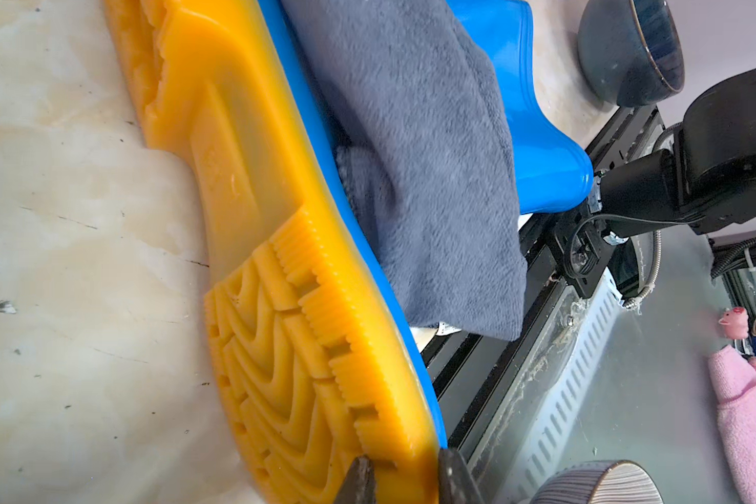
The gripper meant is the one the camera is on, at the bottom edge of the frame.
From the hand's current position, the blue bowl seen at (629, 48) is to the right.
The dark grey cloth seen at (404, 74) sits 11.8cm from the gripper's fingertips.
Ignoring sideways offset, the blue bowl is ahead of the fingertips along the approach axis by 32.5cm.
